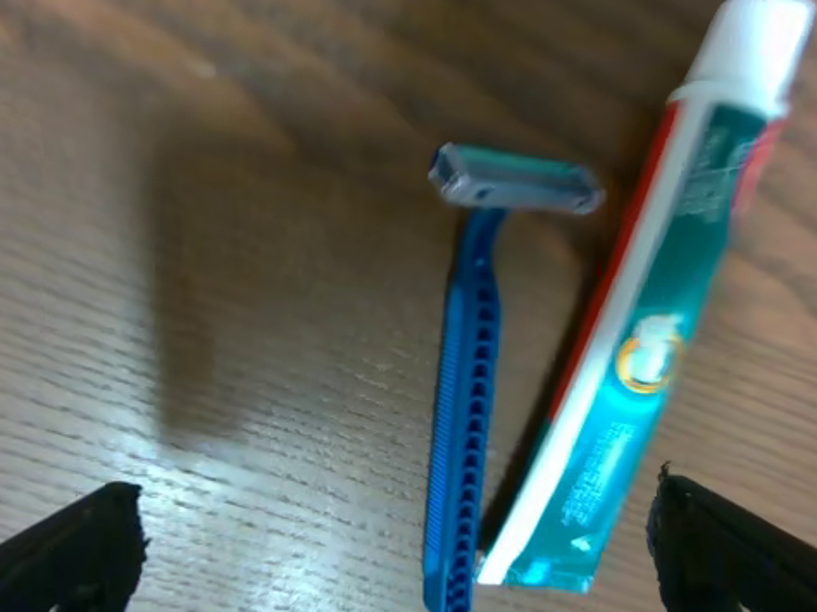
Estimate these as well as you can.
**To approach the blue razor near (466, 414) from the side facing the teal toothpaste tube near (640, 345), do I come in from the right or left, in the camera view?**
Right.

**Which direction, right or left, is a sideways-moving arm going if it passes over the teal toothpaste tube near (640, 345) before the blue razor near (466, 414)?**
Left.

